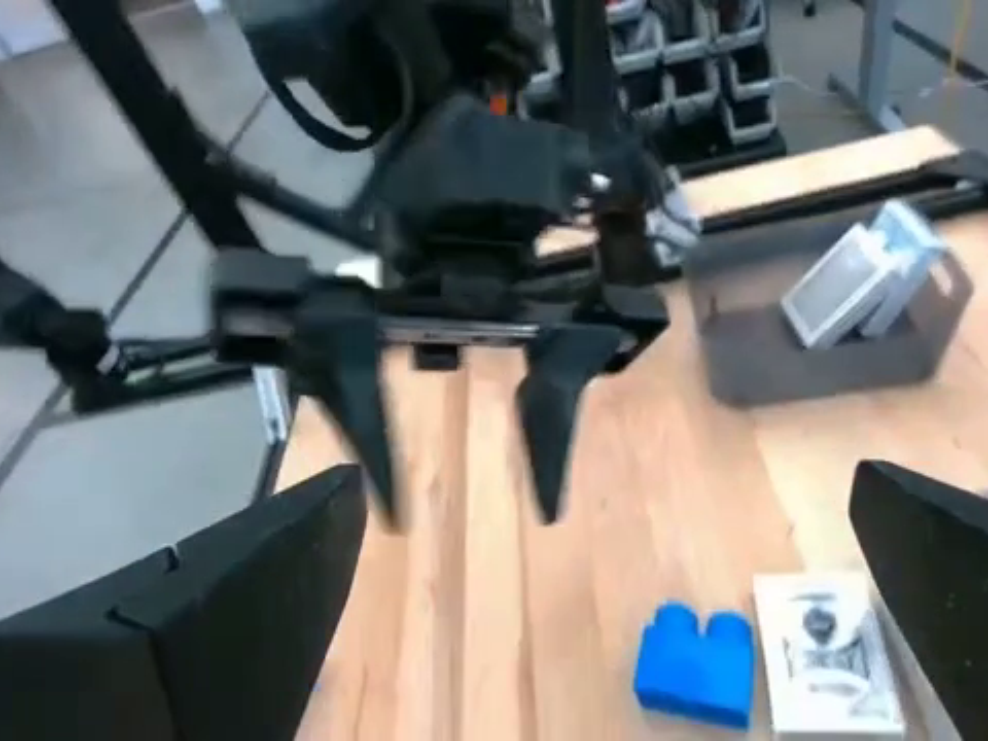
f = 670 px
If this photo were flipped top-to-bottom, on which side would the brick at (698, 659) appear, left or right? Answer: right
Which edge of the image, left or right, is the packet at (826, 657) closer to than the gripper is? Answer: right
